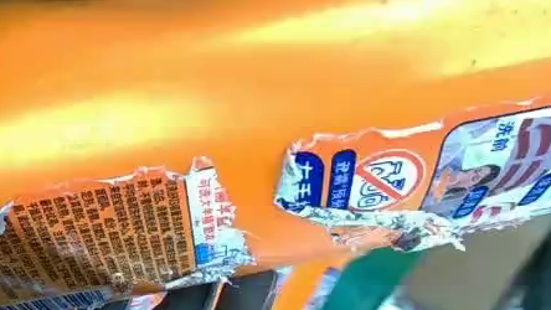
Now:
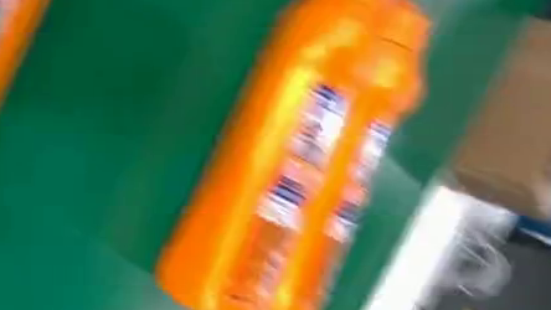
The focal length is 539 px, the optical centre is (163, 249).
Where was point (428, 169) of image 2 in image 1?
[379, 291]
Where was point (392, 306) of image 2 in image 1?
out of view
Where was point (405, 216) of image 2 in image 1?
out of view
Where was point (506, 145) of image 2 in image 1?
[453, 282]
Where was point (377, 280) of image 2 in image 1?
out of view
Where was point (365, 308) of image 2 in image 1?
out of view
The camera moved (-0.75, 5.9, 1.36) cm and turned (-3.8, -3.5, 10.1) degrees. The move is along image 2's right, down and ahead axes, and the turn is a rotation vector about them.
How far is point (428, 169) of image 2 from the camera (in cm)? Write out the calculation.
Same point in image 1: (379, 291)
Lens distortion: small
Without the rotation = (379, 291) rotated by (3.8, 3.5, -10.1) degrees = (419, 214)
Parallax in y = 214 - 169 = 45 px
Pixels from centre = 214 - 249 = -35 px
Depth = (focal length * move down - pixels from centre * move ahead) / parallax = (539 * 5.9 - (-35) * 1.36) / 45 = (3180.1 - (-47.6)) / 45 = 3227.7 / 45 = 71.7 cm
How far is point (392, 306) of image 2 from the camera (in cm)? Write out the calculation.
Same point in image 1: out of view, so can't triangulate
Depth by eye ~ 77.9 cm
